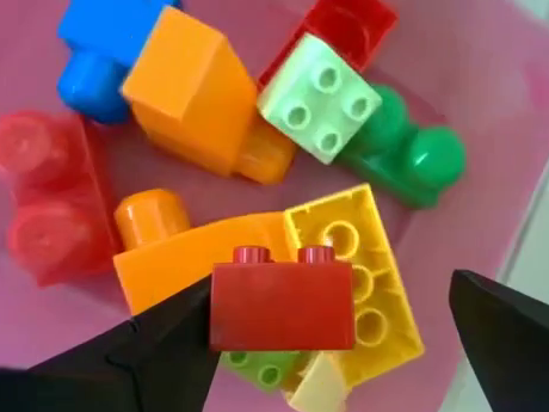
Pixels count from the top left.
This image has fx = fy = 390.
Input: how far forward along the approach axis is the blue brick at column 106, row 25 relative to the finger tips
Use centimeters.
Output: 6.2cm.
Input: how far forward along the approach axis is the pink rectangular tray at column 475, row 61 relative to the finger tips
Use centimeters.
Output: 13.8cm.
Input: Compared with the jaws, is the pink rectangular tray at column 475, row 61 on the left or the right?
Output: Right.
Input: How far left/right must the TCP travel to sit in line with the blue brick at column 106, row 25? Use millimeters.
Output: Left: 86mm.
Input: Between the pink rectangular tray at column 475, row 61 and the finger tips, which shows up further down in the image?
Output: The finger tips.
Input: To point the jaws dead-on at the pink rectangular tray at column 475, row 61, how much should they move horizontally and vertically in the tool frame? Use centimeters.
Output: Right: 8.4cm, then up: 6.5cm.
